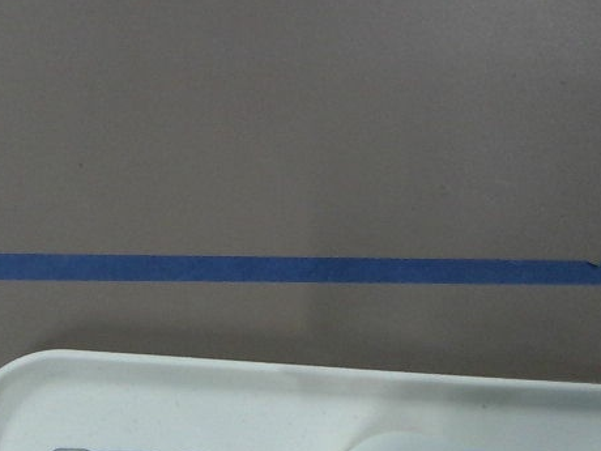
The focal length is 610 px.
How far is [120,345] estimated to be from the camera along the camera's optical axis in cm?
22.0

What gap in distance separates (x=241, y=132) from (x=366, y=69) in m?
0.057

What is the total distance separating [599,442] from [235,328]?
143mm

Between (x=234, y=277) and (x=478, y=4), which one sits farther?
(x=478, y=4)

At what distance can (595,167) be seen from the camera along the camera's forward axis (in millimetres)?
256

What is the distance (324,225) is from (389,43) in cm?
8.0

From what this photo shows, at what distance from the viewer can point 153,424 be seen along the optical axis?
0.214 meters

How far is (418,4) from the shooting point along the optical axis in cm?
25.5

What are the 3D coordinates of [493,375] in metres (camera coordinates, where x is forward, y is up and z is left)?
(0.238, -0.058, -0.073)

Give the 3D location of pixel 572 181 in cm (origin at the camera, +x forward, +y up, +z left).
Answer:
(25.4, 1.8, -11.0)

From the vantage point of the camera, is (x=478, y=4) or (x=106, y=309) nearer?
(x=106, y=309)

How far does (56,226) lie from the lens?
0.730 feet

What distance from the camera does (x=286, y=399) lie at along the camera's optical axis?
222 millimetres

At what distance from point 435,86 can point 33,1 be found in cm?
16.4

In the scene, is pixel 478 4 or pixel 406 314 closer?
pixel 406 314

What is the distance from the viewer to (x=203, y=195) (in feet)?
0.761

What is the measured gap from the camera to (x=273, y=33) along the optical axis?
0.803ft

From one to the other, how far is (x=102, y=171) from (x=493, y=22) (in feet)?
0.559

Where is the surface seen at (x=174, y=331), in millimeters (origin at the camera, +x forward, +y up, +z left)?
(223, -39, 47)

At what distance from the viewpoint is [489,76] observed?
0.255 metres

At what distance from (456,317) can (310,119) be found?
0.096m
